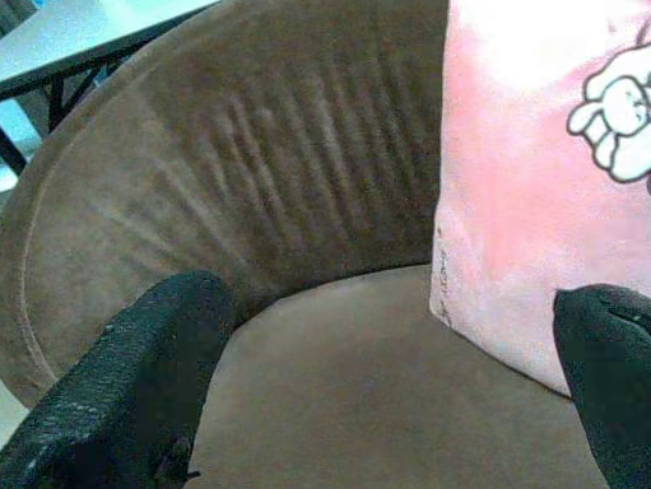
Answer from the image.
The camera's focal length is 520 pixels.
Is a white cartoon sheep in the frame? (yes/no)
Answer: Yes
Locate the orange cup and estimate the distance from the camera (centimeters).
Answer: Not visible
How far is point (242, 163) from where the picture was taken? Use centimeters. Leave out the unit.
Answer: 66.4
